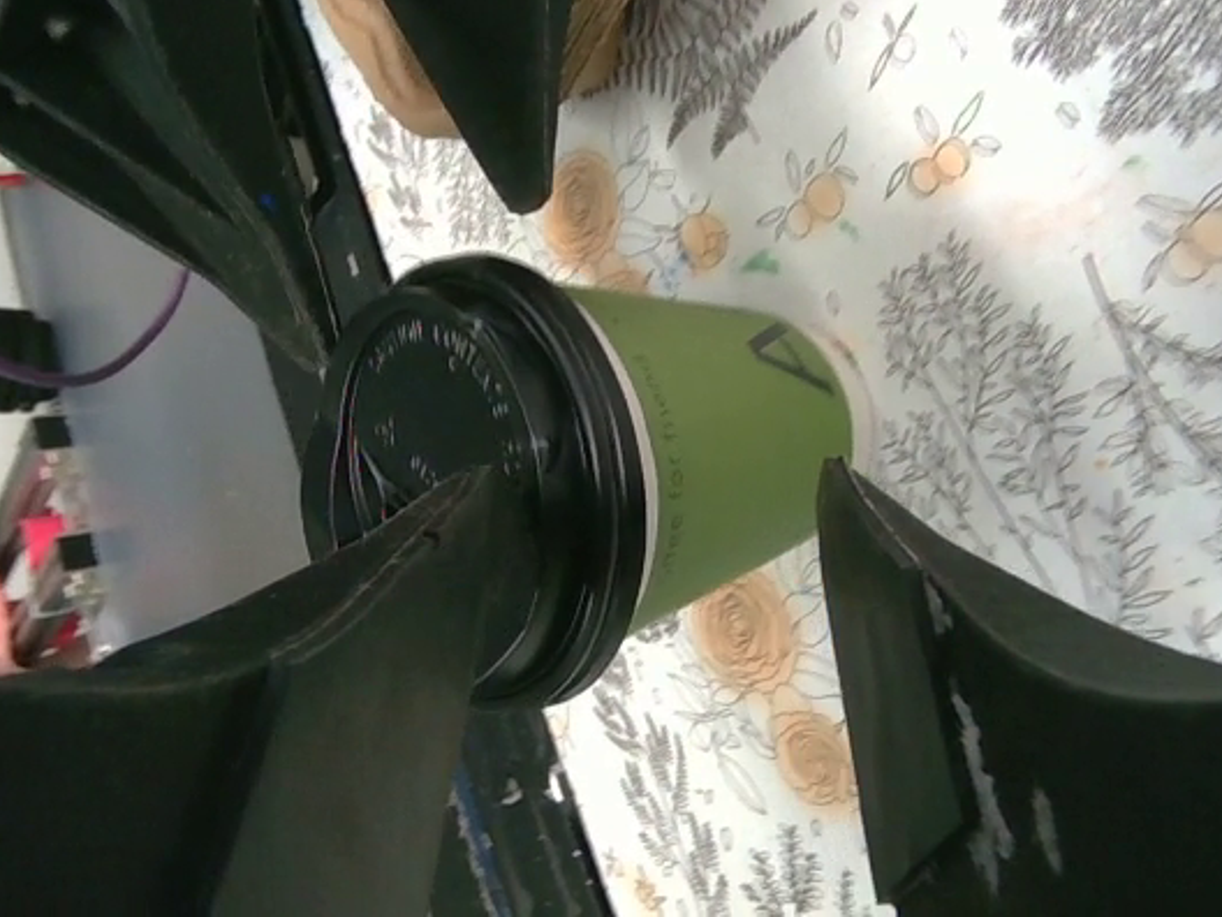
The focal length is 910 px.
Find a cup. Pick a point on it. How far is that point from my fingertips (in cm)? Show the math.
Where the fingertips would meet: pixel (656, 488), depth ≈ 14.9 cm
Cup: pixel (660, 429), depth ≈ 16.0 cm
Ahead = object depth − fingertip depth = 16.0 − 14.9 = 1.1 cm
Right of the fingertips ≈ 0.1 cm
Down from the fingertips ≈ -0.9 cm
Distance = √(ahead² + right² + down²) = √(1.1² + 0.1² + (-0.9)²) = 1.4 cm
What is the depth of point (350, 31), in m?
0.269
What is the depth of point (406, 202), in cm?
38.5
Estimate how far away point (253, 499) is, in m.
0.512
